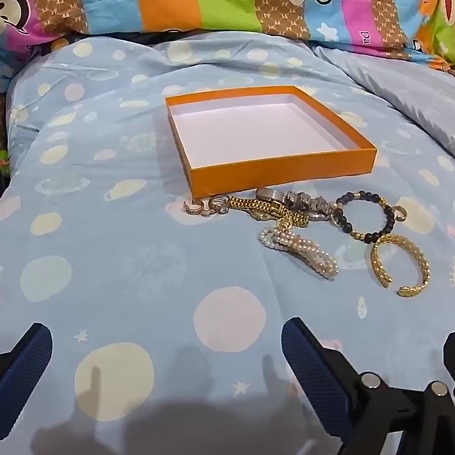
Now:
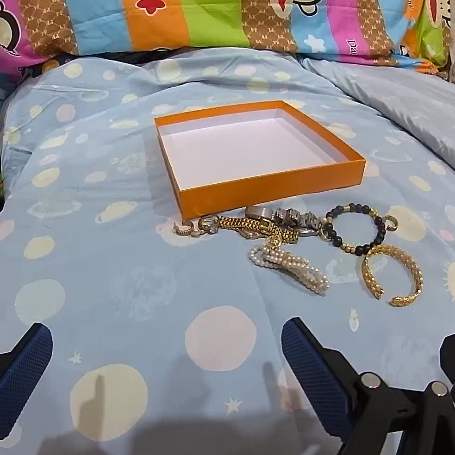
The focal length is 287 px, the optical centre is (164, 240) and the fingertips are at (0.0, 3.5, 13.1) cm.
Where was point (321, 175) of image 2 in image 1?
[333, 161]
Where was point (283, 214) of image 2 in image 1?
[294, 197]
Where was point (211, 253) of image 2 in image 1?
[221, 233]
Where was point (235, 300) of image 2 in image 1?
[244, 281]
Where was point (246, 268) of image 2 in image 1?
[256, 249]
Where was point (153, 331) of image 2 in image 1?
[161, 311]
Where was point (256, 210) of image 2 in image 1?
[267, 192]
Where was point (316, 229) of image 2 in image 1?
[327, 214]
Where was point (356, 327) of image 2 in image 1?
[364, 314]
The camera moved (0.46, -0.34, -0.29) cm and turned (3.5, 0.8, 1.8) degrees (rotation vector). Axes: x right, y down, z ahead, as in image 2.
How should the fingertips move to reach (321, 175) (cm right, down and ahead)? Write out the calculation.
Same point in image 1: (333, 161)
Lens distortion: too large to triangulate
Estimated depth ~ 24.6 cm
Right of the camera ~ 15.5 cm
Down from the camera ~ -6.3 cm
From the fingertips = (right, down, depth) - fingertips = (15.5, -6.3, 24.6) - (0.0, 3.5, 13.1) = (15.5, -9.8, 11.5) cm
Between the fingers? no
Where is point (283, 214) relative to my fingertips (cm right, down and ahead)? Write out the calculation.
Same point in image 1: (294, 197)
Lens distortion: too large to triangulate
Estimated depth ~ 23.4 cm
Right of the camera ~ 10.4 cm
Down from the camera ~ -2.3 cm
From the fingertips = (right, down, depth) - fingertips = (10.4, -2.3, 23.4) - (0.0, 3.5, 13.1) = (10.4, -5.8, 10.3) cm
Between the fingers? no
